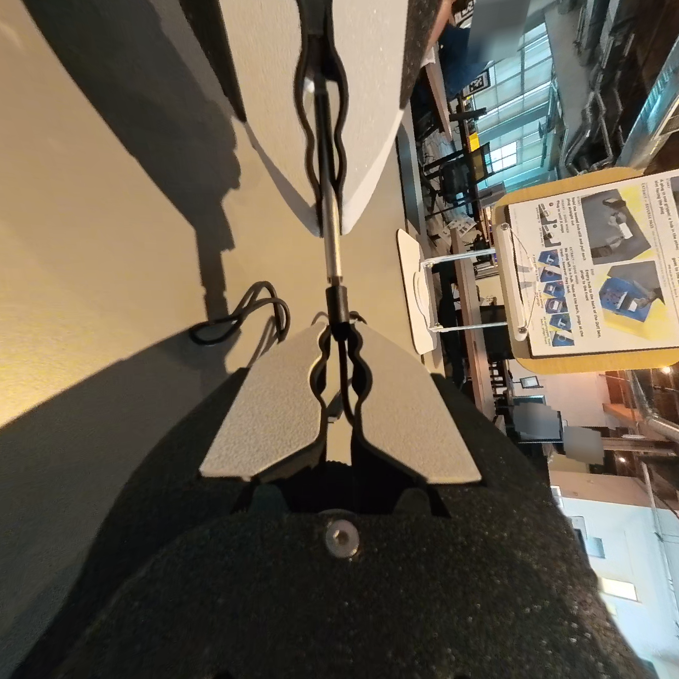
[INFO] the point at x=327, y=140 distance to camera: 12.9cm
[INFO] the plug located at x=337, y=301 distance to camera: 13.0cm
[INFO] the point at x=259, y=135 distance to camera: 11.6cm
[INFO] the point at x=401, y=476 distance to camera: 6.6cm
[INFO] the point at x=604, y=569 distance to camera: 492.0cm
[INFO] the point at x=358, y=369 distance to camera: 10.1cm
